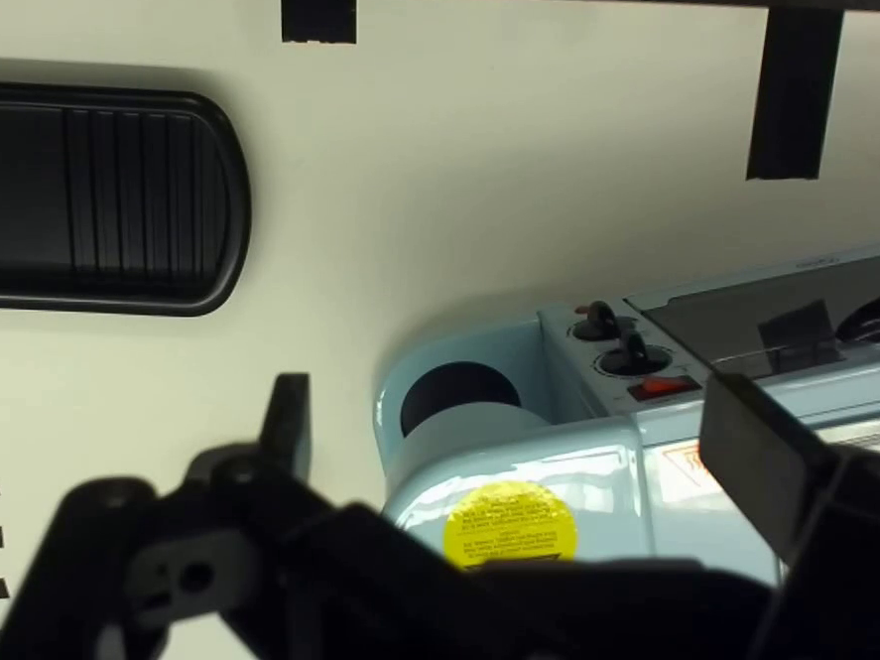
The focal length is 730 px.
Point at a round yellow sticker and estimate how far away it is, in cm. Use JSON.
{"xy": [511, 521], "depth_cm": 35.5}
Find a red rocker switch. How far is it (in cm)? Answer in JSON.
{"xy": [663, 387], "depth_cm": 35.8}
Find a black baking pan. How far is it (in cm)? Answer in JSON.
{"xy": [57, 198], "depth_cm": 52.0}
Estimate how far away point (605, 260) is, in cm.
53.1
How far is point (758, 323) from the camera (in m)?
0.41
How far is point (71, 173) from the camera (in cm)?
51.4
